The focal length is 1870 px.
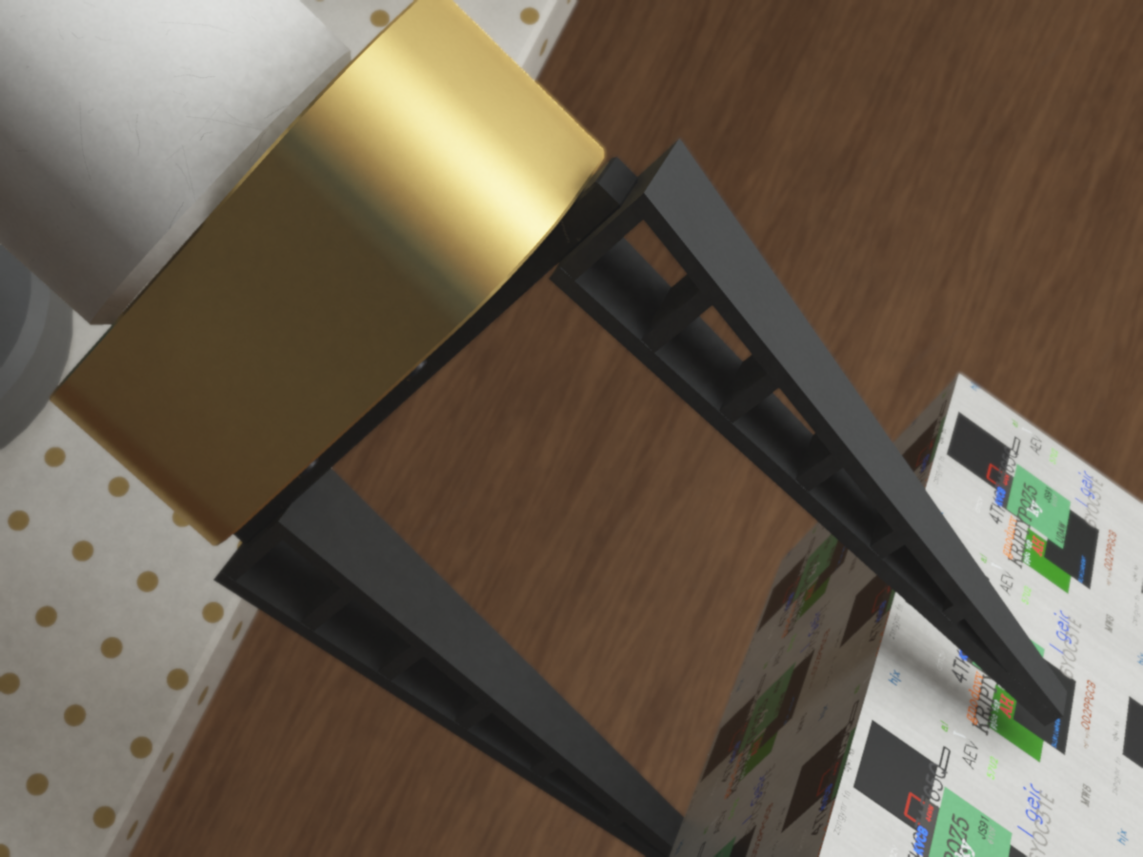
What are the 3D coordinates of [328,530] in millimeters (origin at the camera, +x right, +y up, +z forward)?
(-48, -20, 372)

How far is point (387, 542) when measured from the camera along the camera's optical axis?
38.1cm

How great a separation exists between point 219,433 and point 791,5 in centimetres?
134.7

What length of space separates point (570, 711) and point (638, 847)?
0.106ft

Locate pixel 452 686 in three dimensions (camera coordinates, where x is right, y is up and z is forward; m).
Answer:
(-0.025, -0.054, 0.390)

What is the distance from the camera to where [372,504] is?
57.86 inches

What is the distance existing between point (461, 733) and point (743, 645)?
1.073 metres

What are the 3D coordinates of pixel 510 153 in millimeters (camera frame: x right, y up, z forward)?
(-10, 45, 306)

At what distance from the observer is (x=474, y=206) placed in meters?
0.300

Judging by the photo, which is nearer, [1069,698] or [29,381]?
[1069,698]

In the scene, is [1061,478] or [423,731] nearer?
[1061,478]

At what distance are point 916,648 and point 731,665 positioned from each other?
43.22 inches

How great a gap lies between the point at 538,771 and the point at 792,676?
5.6 cm

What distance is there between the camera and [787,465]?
326mm

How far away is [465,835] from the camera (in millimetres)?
1397

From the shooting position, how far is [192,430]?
1.099 ft

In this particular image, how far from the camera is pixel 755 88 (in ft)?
5.188

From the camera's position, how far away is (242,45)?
12.22 inches

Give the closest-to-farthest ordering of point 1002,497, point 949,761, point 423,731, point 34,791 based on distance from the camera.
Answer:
point 949,761 → point 1002,497 → point 34,791 → point 423,731

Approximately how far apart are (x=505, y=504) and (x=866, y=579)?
1094 millimetres

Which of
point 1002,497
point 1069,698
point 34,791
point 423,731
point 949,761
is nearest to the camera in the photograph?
point 949,761

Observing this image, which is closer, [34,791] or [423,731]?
[34,791]

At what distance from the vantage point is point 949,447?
0.402 m
